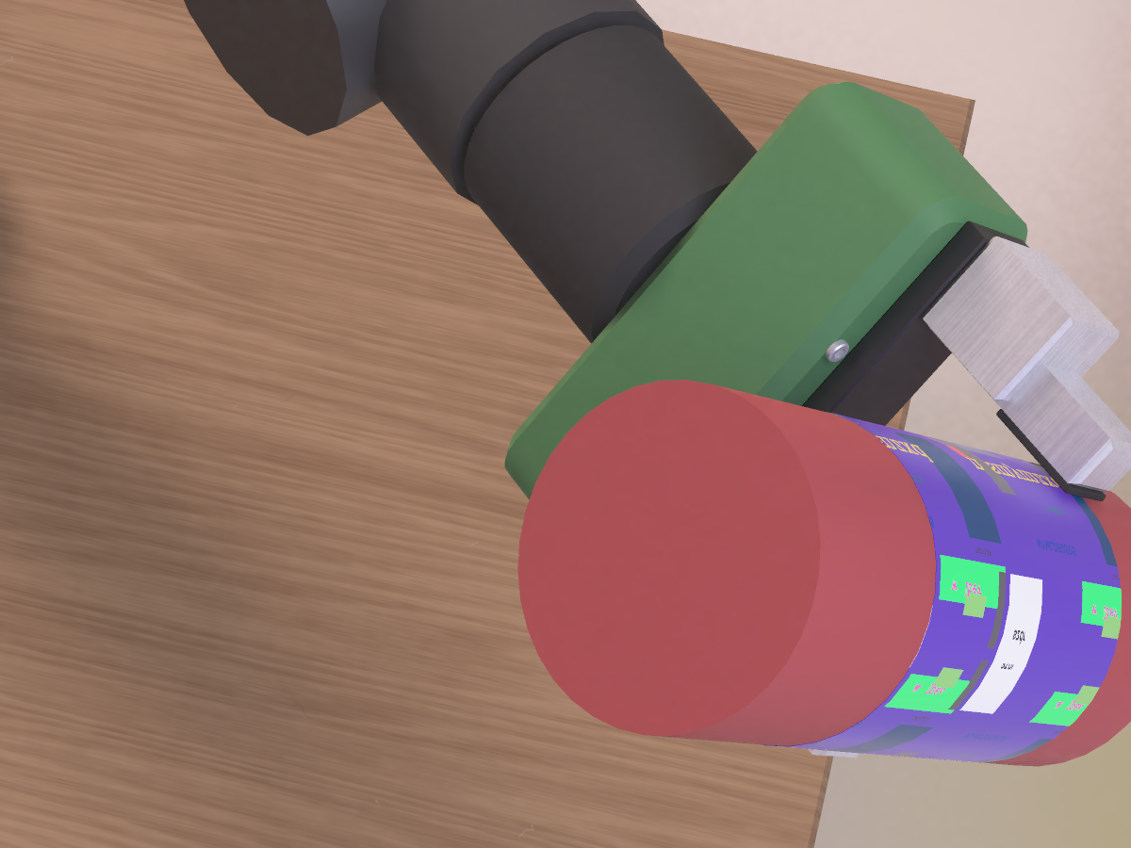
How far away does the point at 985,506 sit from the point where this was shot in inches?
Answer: about 24.2 in
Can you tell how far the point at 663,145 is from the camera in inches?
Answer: about 27.6 in
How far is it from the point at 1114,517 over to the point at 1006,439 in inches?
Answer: about 56.0 in
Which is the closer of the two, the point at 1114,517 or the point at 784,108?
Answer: the point at 1114,517
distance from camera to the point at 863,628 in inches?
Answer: about 22.6 in
